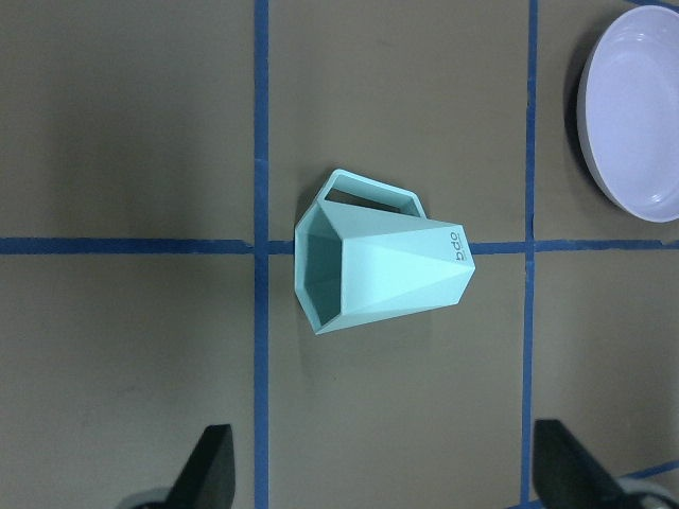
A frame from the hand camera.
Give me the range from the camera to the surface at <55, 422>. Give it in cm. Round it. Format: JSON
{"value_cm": 29}
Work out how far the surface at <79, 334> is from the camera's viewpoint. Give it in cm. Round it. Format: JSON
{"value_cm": 30}
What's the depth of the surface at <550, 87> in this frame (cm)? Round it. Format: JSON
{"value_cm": 44}
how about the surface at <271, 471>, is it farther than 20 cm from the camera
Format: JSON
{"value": true}
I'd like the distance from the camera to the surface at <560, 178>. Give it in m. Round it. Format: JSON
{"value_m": 0.45}
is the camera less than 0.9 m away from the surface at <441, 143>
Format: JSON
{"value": true}
